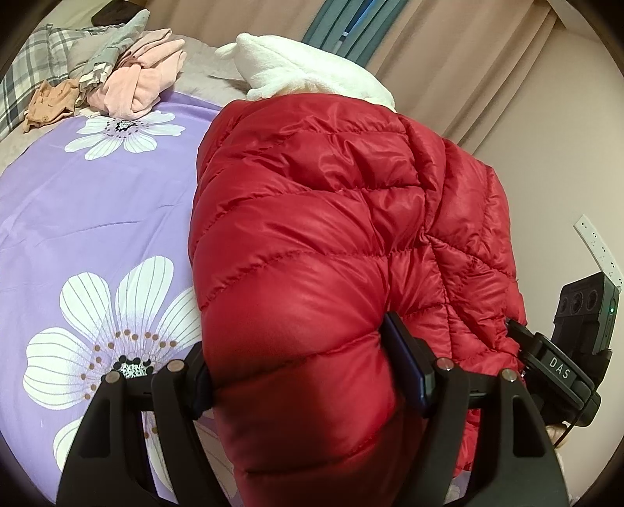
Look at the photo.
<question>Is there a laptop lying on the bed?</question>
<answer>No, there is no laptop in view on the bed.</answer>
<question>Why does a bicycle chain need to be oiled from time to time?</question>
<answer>Oil reduces friction and wear between the chain's moving parts and helps keep it from rusting.</answer>
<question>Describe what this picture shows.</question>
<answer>A puffy, quilted red item is held up in front of the camera, with black gripper parts in the foreground. Behind it are a purple floral sheet, a white fluffy item and a pile of clothes or fabric. Beige and teal curtains and a pale wall are in the background.</answer>
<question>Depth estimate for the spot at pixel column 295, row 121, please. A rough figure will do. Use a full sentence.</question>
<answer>From the lens, the spot at pixel column 295, row 121 is about 11 centimeters away.</answer>
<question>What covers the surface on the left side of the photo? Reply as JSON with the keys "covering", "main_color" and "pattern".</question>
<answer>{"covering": "sheet", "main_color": "purple", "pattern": "large white flowers"}</answer>
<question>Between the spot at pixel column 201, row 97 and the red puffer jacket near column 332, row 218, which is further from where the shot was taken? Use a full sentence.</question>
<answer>Between the spot at pixel column 201, row 97 and the red puffer jacket near column 332, row 218, the one that lies farther from the camera is the spot at pixel column 201, row 97.</answer>
